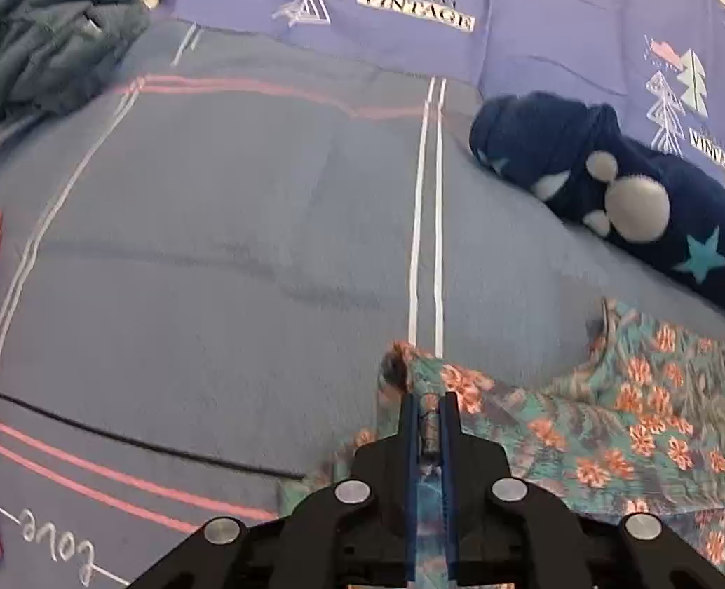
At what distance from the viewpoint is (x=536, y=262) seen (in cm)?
25.1

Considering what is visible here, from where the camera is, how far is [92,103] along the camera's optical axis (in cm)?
36.9

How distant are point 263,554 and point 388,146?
293 millimetres

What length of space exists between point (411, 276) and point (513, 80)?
15.94 inches

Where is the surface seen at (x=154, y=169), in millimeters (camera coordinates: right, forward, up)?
(-163, 295, 94)

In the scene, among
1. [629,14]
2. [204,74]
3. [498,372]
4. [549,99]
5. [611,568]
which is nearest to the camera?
[611,568]

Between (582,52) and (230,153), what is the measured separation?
554mm

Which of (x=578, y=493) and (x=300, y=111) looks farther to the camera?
(x=300, y=111)

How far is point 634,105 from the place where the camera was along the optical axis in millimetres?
523

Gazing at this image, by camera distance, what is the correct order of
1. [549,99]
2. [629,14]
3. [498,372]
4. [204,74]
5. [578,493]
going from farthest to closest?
[629,14] → [204,74] → [549,99] → [498,372] → [578,493]

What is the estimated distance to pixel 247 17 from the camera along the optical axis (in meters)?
0.48

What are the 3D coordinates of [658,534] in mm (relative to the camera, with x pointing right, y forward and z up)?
(49, 53, -42)

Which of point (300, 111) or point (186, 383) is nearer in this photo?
point (186, 383)

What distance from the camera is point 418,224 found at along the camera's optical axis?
0.26m

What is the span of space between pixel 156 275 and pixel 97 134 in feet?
0.68

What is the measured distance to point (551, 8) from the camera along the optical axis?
0.54m

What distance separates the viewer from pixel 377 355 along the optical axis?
0.671 feet

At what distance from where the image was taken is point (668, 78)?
1.808 feet

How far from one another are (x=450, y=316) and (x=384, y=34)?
44.0 cm

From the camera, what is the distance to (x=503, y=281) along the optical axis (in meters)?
0.24

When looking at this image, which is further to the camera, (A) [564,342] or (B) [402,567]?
(A) [564,342]

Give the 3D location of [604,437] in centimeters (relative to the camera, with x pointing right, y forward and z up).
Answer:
(11.2, 17.3, -6.8)

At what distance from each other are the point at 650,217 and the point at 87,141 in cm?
50.4
